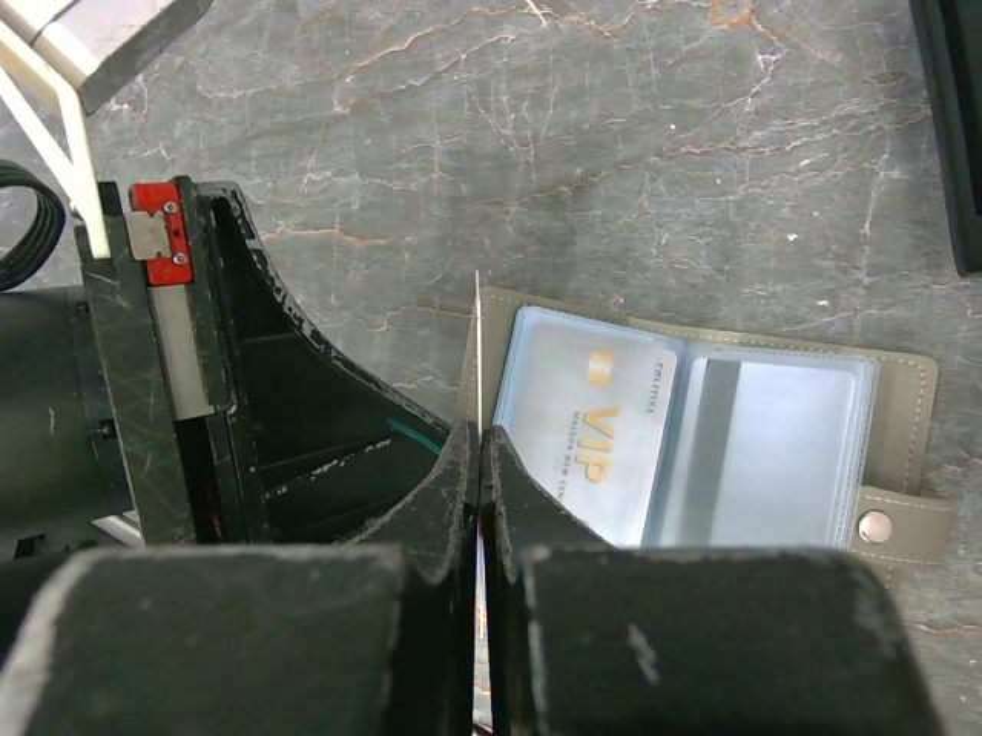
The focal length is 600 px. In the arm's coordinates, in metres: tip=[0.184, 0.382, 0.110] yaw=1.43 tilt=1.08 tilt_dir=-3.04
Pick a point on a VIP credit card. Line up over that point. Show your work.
VIP credit card: pixel (585, 397)
Where the gripper would land: (558, 444)
Gap right in the image ≈ 0.009 m
Gap up in the image ≈ 0.016 m
Image right, in the arm's axes = (cos(yaw), sin(yaw)) = (cos(1.43), sin(1.43)) = (0.140, 0.990)
Image up, in the arm's axes = (-sin(yaw), cos(yaw)) = (-0.990, 0.140)
Move = gap right * image right + gap up * image up = 0.009 * (0.140, 0.990) + 0.016 * (-0.990, 0.140) = (-0.015, 0.011) m
Goal = tip + move = (0.184, 0.382) + (-0.015, 0.011) = (0.169, 0.393) m
Length of the move = sqrt((-0.015)^2 + 0.011^2) = 0.019 m
Already lined up (within 0.02 m)? 0.019 < 0.02, so yes
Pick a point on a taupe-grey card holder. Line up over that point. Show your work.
Taupe-grey card holder: pixel (901, 528)
Where the gripper would land: (558, 444)
Gap right in the image ≈ 0.102 m
Gap up in the image ≈ -0.027 m
Image right, in the arm's axes = (cos(yaw), sin(yaw)) = (cos(1.43), sin(1.43)) = (0.140, 0.990)
Image up, in the arm's axes = (-sin(yaw), cos(yaw)) = (-0.990, 0.140)
Move = gap right * image right + gap up * image up = 0.102 * (0.140, 0.990) + (-0.027) * (-0.990, 0.140) = (0.041, 0.097) m
Goal = tip + move = (0.184, 0.382) + (0.041, 0.097) = (0.225, 0.479) m
Length of the move = sqrt(0.041^2 + 0.097^2) = 0.105 m
Already lined up (within 0.02 m)? 0.105 >= 0.02, so no
